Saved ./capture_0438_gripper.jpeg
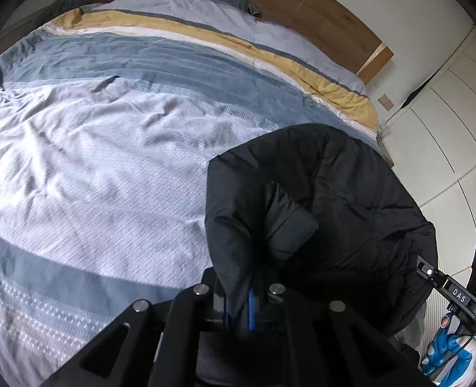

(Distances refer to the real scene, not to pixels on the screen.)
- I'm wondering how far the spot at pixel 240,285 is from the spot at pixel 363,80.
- 57.1 inches
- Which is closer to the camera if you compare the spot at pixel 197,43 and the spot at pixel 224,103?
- the spot at pixel 224,103
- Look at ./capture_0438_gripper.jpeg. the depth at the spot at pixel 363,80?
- 37.5 inches
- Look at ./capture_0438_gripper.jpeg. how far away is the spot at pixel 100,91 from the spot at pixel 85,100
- 1.4 inches
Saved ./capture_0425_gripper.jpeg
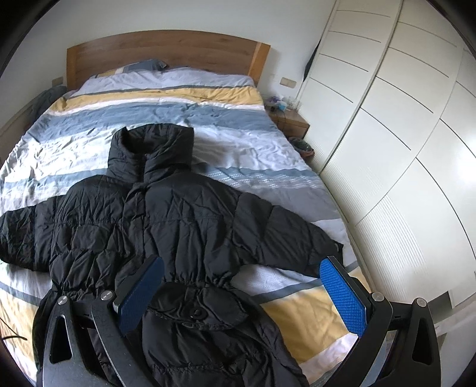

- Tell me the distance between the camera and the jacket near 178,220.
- 16.6 inches
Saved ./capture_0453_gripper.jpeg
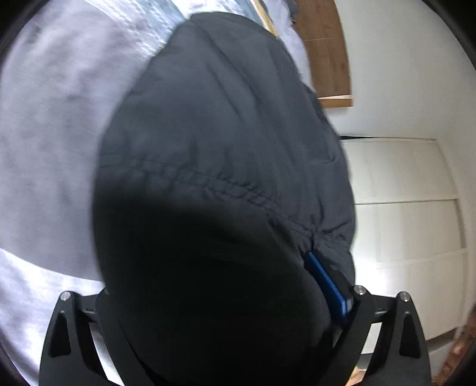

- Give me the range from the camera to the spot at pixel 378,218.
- 49.5 inches
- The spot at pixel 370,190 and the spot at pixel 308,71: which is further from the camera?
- the spot at pixel 370,190
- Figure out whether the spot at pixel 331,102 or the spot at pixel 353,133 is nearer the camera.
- the spot at pixel 331,102
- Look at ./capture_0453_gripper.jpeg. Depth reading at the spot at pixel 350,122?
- 59.5 inches
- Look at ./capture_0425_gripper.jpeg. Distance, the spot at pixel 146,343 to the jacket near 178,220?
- 11.3 inches
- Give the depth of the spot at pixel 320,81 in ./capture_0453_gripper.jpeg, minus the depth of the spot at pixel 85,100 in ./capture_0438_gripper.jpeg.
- 36.6 inches
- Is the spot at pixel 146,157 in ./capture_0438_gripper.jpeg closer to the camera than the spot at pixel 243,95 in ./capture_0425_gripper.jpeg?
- yep
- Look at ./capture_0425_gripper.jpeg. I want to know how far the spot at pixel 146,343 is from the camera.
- 8.2 inches
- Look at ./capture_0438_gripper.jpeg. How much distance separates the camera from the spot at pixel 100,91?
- 9.8 inches
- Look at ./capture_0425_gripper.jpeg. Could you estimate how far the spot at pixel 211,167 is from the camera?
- 24.2 inches
